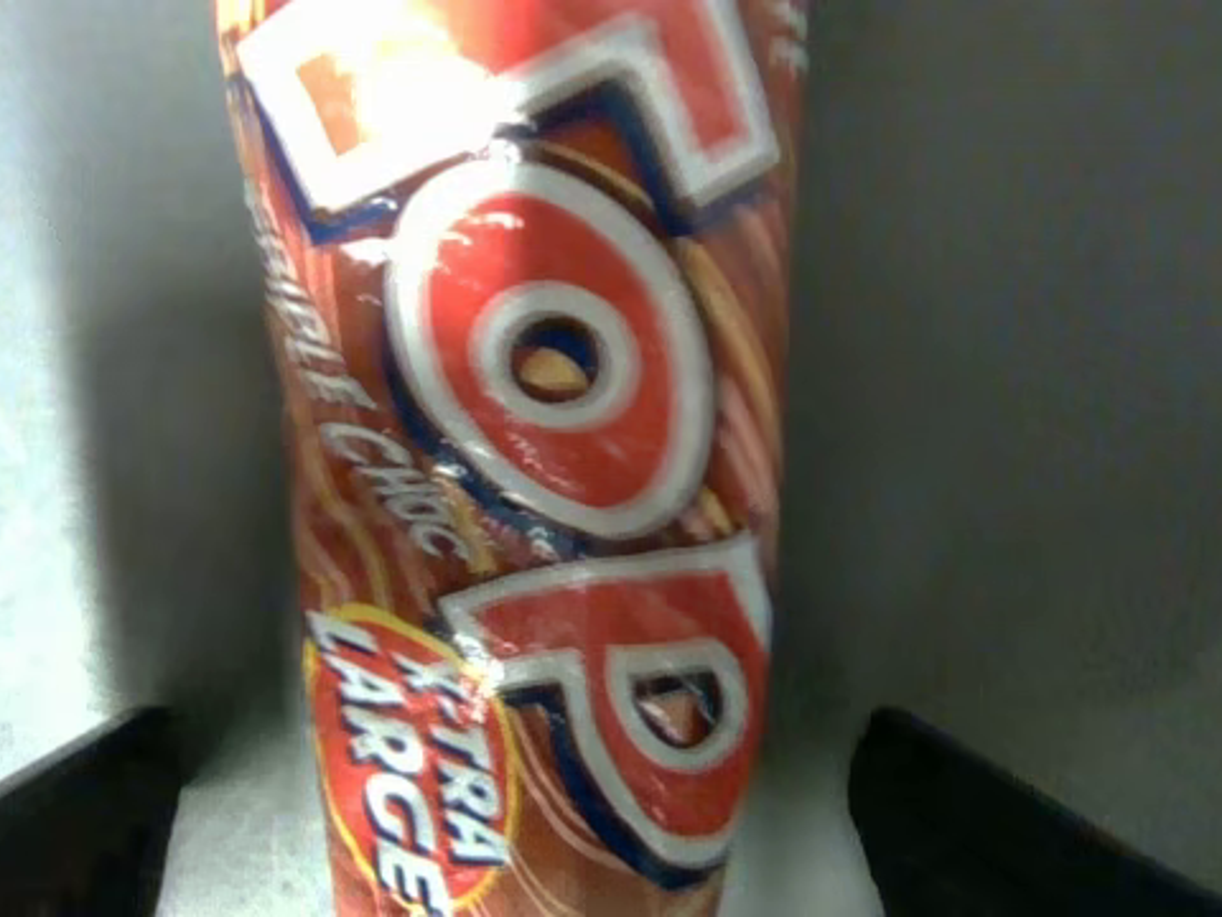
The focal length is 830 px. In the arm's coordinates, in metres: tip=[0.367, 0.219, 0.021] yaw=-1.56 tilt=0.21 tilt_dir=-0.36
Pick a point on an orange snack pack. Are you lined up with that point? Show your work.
Orange snack pack: at (518, 154)
Spot straight below the gripper: (502, 751)
Error right in the image ≈ 0.000 m
Error up in the image ≈ 0.063 m
Image right, in the arm's axes = (cos(yaw), sin(yaw)) = (cos(-1.56), sin(-1.56)) = (0.011, -1.000)
Image up, in the arm's axes = (-sin(yaw), cos(yaw)) = (1.000, 0.011)
Move = error right · image right + error up · image up = 0.000 · (0.011, -1.000) + 0.063 · (1.000, 0.011) = (0.063, 0.001) m
New position = tip + move = (0.367, 0.219) + (0.063, 0.001) = (0.430, 0.220) m
Distance to move = √(0.063² + 0.001²) = 0.063 m
Lined up (within 0.02 m)? 0.063 ≥ 0.02, so no
